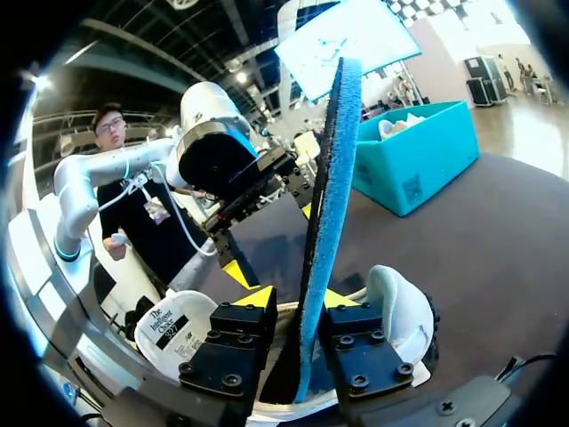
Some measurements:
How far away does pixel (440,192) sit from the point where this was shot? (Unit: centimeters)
28.4
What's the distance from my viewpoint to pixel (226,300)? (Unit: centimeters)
38.0
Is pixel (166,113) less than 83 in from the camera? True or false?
False.
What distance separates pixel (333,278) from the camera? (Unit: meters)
0.279
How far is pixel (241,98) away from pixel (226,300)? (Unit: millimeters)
7223
